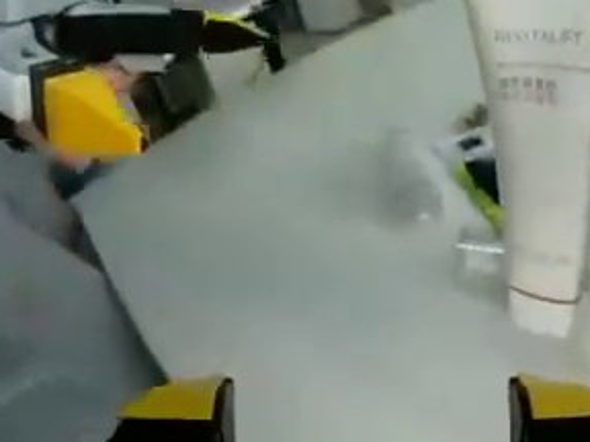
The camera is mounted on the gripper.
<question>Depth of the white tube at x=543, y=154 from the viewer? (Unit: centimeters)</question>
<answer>It's roughly 14.1 cm from the lens.</answer>
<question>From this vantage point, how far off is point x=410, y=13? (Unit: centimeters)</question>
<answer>It's 83.9 cm away.</answer>
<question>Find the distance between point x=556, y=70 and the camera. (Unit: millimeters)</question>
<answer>121 mm.</answer>
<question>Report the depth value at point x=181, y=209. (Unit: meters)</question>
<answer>The camera is 0.455 m from point x=181, y=209.</answer>
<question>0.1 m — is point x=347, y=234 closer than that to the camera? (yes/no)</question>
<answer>no</answer>
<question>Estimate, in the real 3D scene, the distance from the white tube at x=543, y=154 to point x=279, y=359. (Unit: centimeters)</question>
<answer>Somewhere around 19.2 cm.</answer>
